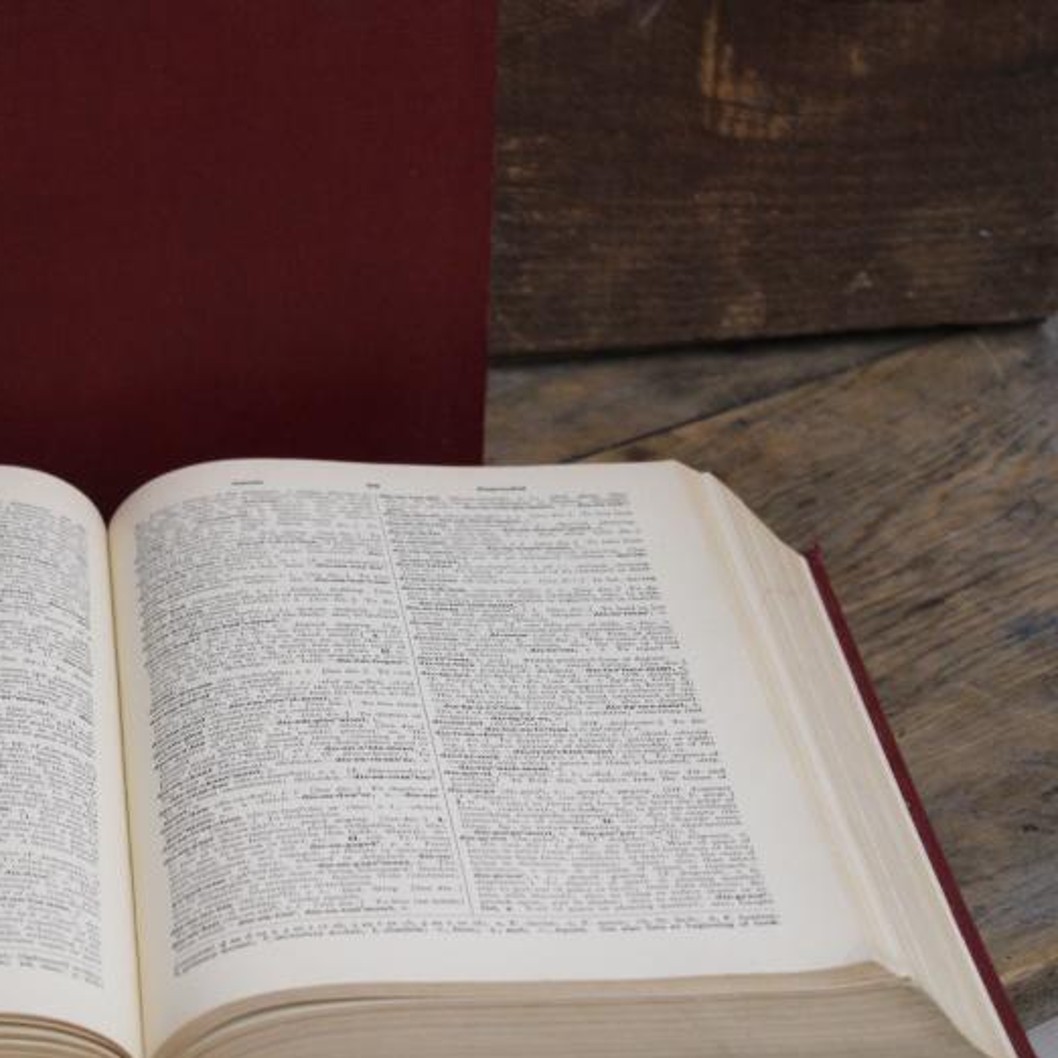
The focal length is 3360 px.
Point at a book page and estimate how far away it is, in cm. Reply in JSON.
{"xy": [446, 734], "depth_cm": 85.4}
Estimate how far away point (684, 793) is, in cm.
84.2
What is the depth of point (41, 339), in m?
0.96
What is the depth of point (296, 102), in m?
0.94
